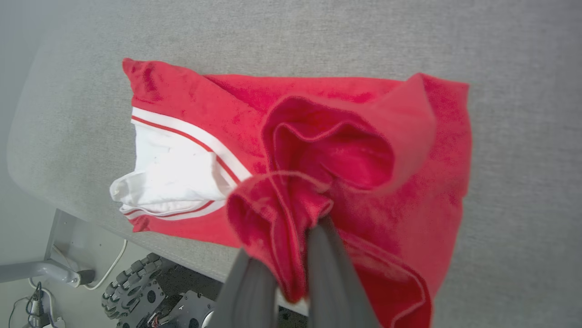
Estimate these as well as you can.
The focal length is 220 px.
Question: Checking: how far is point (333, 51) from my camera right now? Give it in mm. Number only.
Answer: 186

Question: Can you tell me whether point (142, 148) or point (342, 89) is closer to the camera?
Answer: point (342, 89)

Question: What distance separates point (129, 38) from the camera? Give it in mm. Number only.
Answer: 292

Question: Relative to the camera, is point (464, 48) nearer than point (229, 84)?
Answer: yes

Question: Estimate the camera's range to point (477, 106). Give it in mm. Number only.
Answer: 146

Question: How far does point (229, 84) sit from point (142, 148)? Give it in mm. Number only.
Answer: 110

